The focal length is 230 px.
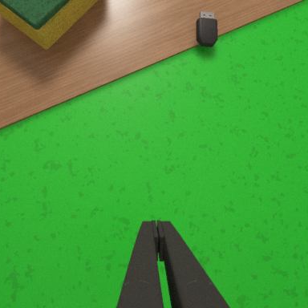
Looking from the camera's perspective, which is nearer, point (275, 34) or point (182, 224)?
point (182, 224)

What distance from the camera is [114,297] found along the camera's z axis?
17.8 centimetres

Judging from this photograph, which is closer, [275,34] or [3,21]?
[3,21]

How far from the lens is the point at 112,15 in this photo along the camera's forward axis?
224 millimetres

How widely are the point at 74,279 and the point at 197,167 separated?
0.451ft

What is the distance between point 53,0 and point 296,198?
10.67 inches

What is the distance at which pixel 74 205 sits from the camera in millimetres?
186

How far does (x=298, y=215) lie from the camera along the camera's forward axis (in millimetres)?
216

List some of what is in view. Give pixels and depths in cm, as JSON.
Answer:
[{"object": "plug", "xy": [206, 29], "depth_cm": 22.7}]

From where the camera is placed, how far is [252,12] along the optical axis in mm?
251

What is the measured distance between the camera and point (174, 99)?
22.0 centimetres

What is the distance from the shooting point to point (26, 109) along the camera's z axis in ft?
0.632

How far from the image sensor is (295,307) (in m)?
0.199

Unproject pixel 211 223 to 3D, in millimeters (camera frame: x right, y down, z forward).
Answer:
(49, 60, 202)

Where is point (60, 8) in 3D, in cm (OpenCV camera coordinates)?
(-7.8, -12.2, 18.6)

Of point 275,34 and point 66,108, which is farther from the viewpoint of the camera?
point 275,34

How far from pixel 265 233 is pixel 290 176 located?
59 millimetres

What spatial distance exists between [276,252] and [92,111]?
20.2 cm
